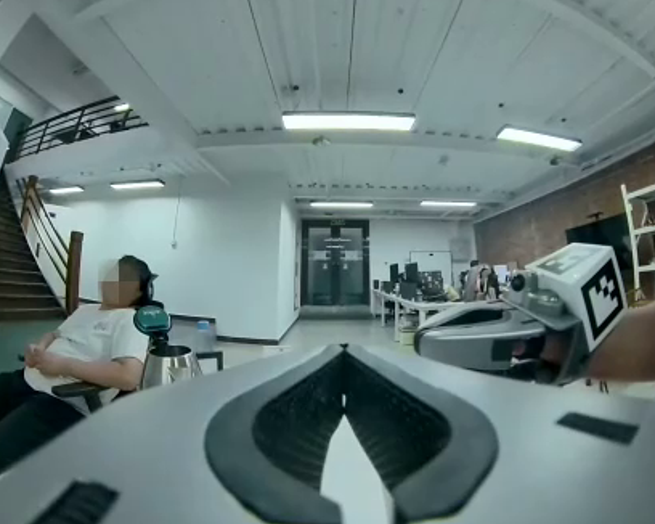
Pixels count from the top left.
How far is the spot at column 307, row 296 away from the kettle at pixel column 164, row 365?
About 4.50 meters apart.
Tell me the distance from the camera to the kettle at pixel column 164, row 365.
0.43 meters.
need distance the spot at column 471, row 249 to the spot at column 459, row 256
Straight line: 0.32 meters.
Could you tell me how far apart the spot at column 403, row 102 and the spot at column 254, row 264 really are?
Approximately 3.22 meters.
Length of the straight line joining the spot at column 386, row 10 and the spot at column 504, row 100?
That's roughly 1.68 meters.
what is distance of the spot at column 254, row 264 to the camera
Estimated at 3.96 meters.
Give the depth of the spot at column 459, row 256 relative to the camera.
I'd estimate 4.70 meters.
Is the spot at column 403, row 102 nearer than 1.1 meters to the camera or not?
nope
